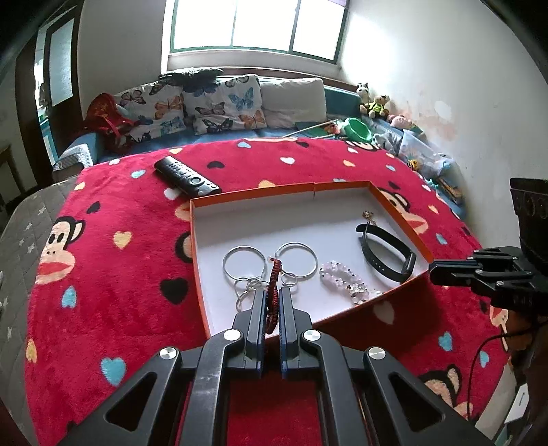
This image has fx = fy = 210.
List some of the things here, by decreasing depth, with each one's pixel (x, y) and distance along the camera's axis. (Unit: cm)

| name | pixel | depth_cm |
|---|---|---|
| stuffed toy | [362, 90] | 168.2 |
| blue sofa | [339, 102] | 164.2 |
| stuffed toy | [377, 108] | 158.7 |
| white pillow | [286, 103] | 144.9 |
| stuffed toy | [400, 122] | 143.4 |
| green plastic bowl | [356, 130] | 142.6 |
| white pillow | [235, 103] | 130.6 |
| white pillow | [159, 106] | 111.9 |
| black remote control | [194, 184] | 29.4 |
| silver hoop earring | [289, 279] | 22.8 |
| silver hoop earring | [253, 283] | 22.0 |

